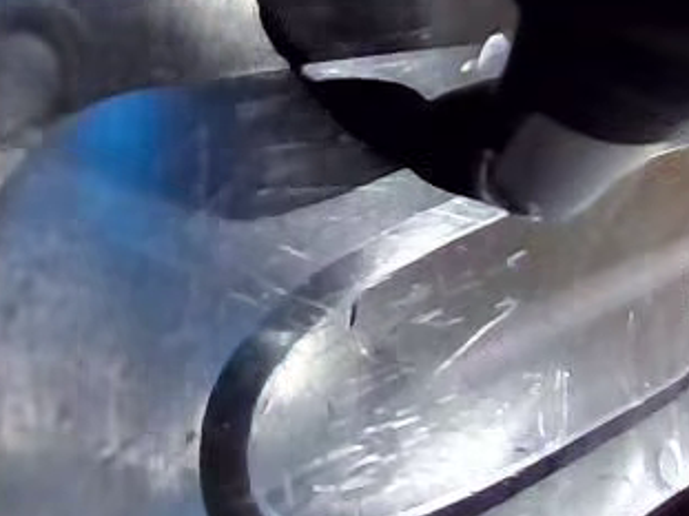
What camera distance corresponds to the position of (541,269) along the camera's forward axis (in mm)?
174

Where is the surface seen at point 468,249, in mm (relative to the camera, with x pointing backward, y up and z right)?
(-155, 2, 27)

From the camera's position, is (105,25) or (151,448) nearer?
(105,25)

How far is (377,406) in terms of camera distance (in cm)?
15.9

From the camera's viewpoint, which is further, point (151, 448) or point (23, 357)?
point (151, 448)

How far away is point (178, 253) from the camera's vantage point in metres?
0.11

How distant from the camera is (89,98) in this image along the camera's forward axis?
0.09m

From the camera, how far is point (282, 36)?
0.10 metres

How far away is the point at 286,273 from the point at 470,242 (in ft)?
0.15

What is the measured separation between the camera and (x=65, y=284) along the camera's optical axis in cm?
9.4

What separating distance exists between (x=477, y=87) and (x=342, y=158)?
0.03 metres

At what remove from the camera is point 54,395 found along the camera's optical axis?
9.6 centimetres

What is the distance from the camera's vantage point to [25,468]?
9.2cm

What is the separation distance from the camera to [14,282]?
86 mm

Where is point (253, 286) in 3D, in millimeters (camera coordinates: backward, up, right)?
(-133, -6, -17)

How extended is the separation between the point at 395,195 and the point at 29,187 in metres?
0.08

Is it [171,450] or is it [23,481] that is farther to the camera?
[171,450]

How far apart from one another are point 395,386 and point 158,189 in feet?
0.27

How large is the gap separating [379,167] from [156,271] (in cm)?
4.9

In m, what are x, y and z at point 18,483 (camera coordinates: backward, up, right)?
(-0.092, -0.032, -0.045)

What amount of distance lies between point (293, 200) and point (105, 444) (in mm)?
52
